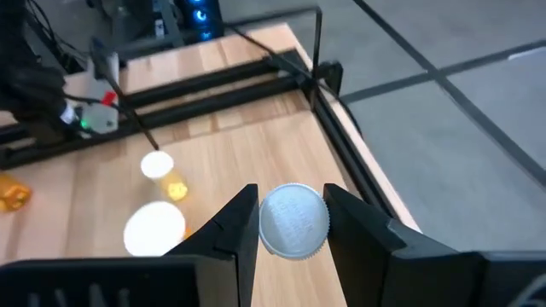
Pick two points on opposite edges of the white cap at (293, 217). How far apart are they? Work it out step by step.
Physical span ≈ 2.7 cm
Endpoints: (293, 182), (293, 259)
Span in pixels = 259 - 182 = 77 px
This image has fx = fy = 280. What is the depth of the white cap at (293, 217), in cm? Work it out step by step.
Depth = focal length × physical span / span in pixels = 280 × 2.7 / 77 = 9.8 cm
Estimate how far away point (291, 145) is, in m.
0.324
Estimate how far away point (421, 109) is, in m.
1.478
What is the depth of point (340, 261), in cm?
9.4
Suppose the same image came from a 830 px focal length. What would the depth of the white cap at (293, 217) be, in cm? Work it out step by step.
Depth = focal length × physical span / span in pixels = 830 × 2.7 / 77 = 29.1 cm
